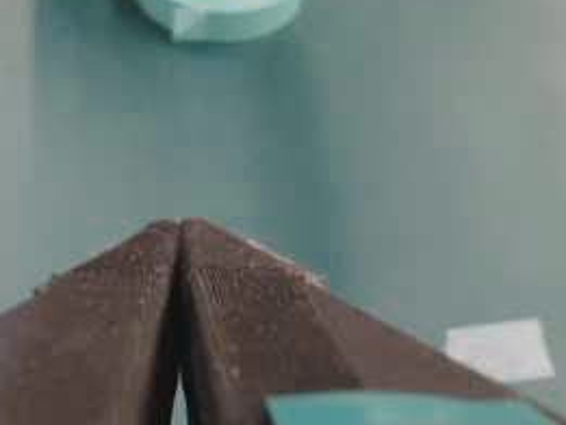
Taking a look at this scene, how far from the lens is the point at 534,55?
16.79 inches

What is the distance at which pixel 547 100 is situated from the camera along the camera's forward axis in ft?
1.354

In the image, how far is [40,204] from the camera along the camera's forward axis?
36.0 cm

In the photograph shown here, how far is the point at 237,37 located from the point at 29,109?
0.070 m

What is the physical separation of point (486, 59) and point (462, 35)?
1.2 centimetres

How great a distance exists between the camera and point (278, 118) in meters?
0.394

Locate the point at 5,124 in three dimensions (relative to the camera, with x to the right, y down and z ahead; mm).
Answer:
(-77, -24, 379)

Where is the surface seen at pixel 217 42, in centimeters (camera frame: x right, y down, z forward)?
(-1.9, -5.1, 41.5)

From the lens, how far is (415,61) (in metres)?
0.417

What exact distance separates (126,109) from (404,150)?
0.079 meters

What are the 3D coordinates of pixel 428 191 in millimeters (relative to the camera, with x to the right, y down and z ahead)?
(39, -6, 382)

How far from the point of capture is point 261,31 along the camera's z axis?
0.419 m

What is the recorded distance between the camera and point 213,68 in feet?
1.329

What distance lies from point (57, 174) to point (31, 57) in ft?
0.157

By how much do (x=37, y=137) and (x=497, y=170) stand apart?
0.418ft

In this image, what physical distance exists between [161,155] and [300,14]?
78mm

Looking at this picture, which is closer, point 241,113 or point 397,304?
point 397,304

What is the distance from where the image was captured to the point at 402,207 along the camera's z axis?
0.376 metres

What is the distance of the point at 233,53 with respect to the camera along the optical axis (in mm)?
411
